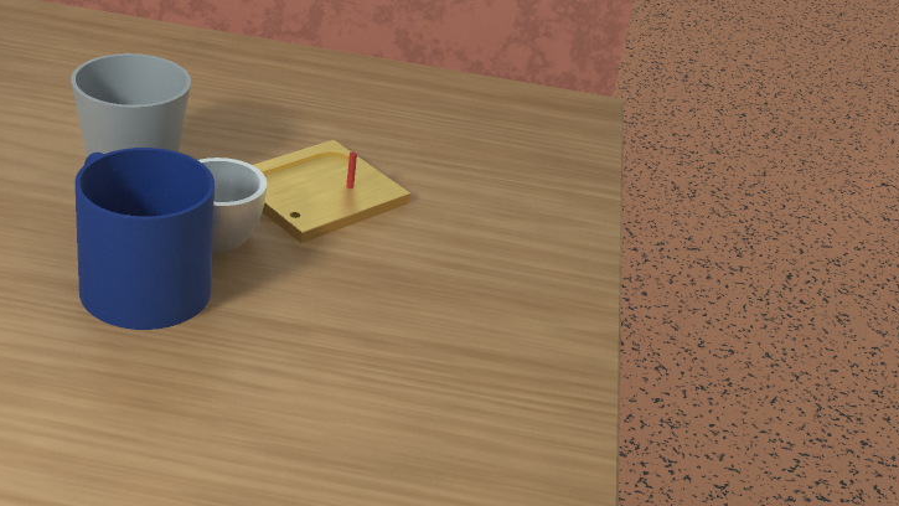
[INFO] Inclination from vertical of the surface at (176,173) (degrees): 0°
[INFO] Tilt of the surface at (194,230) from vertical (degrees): 0°
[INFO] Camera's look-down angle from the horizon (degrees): 34°
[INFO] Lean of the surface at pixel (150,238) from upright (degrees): 0°
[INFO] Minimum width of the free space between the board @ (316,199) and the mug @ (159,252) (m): 0.078 metres
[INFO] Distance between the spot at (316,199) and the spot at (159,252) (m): 0.188 metres
